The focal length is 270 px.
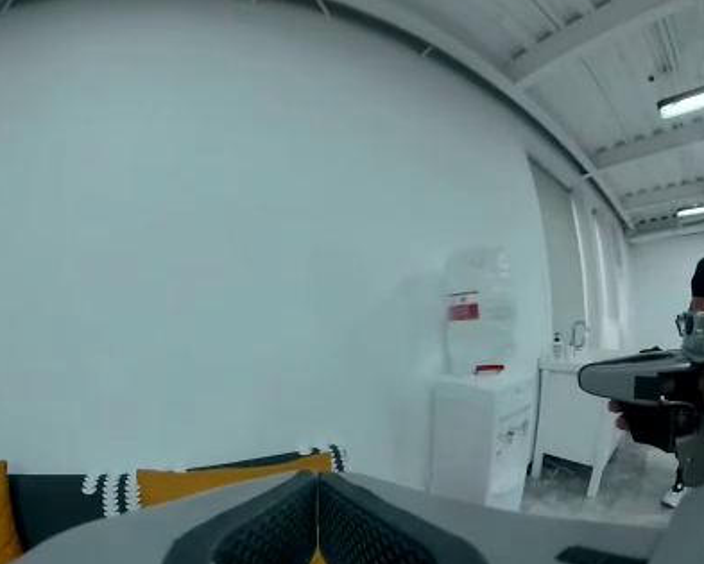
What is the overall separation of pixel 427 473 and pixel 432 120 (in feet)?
5.646

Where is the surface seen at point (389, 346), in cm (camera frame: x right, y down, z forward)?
(14.3, 23.6, 98.6)

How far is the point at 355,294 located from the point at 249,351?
1.351ft

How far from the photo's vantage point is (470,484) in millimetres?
785

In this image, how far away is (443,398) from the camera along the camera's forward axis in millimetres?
962

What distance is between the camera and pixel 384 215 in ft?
3.560

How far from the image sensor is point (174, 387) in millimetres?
619

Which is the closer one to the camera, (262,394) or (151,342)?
(151,342)

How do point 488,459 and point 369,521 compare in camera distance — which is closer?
point 369,521

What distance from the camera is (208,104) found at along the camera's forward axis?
2.710 ft

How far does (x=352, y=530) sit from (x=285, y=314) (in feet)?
2.566

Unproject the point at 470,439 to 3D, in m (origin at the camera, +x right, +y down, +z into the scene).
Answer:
(0.437, 0.536, 0.827)

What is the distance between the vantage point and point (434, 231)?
1208mm

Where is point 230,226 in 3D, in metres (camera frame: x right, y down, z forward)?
(-0.368, -0.182, 0.789)

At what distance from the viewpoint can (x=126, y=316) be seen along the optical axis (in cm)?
59.4

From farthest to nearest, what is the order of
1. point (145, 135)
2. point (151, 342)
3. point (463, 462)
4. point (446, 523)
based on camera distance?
point (463, 462)
point (145, 135)
point (151, 342)
point (446, 523)

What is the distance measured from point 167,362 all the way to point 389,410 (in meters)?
0.783

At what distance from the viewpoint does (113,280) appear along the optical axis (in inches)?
23.38

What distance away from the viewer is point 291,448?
29.16 inches

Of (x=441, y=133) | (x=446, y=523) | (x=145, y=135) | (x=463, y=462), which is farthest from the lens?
(x=441, y=133)

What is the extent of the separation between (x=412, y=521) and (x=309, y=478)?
4.6 cm

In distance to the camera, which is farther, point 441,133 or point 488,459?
point 441,133

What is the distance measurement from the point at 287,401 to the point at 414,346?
540 millimetres
